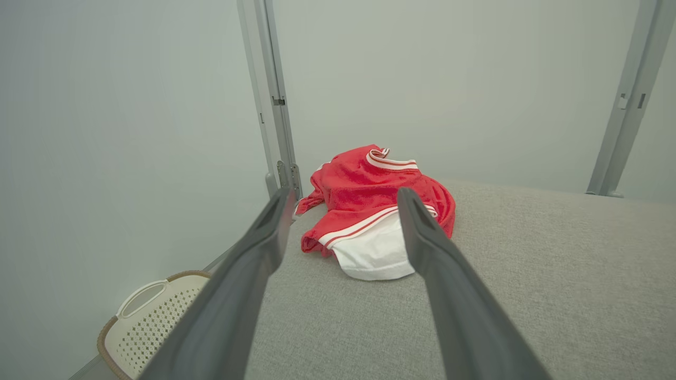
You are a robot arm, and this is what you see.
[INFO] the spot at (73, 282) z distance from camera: 478 millimetres
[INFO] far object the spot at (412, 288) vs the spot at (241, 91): The spot at (241, 91)
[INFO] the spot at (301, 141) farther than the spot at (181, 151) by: 357 millimetres
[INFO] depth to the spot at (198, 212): 707 millimetres
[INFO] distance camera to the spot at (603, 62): 576 millimetres
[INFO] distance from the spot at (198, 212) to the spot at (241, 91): 382 millimetres
